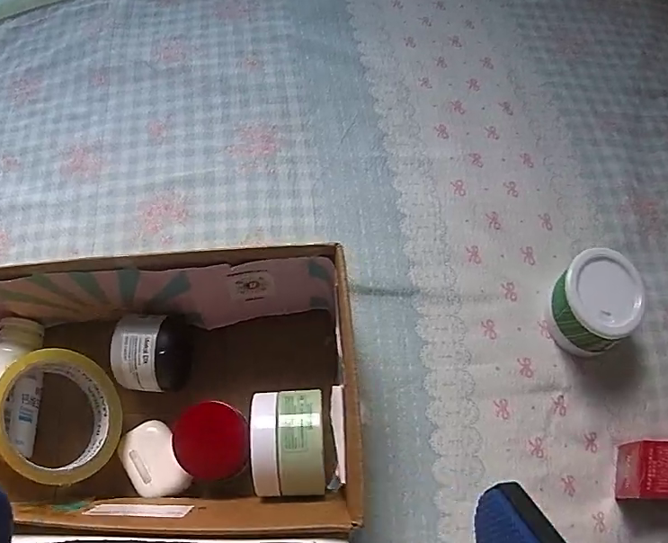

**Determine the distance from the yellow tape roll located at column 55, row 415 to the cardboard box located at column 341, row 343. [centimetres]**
23.9 cm

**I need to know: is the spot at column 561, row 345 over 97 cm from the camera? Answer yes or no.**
No

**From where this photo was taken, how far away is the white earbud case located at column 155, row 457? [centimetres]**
35.1 cm

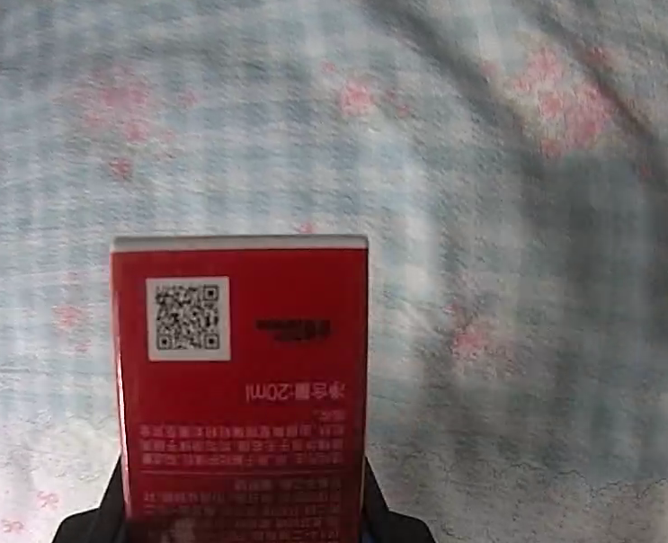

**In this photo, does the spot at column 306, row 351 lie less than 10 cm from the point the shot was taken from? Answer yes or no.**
Yes

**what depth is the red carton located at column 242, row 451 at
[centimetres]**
8.3 cm

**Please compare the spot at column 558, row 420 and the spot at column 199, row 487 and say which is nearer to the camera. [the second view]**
The spot at column 199, row 487

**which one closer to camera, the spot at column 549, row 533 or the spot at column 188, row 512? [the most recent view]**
The spot at column 188, row 512

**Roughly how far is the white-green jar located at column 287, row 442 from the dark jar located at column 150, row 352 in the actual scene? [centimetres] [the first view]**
11.2 cm

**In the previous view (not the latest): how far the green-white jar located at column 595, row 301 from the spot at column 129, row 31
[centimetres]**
53.2 cm

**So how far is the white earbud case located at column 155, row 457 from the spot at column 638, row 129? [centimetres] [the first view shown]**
52.5 cm

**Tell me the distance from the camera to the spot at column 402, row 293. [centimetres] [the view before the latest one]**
41.7 cm

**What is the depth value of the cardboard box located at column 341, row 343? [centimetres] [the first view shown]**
30.9 cm

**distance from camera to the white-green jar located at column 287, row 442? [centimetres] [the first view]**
31.0 cm

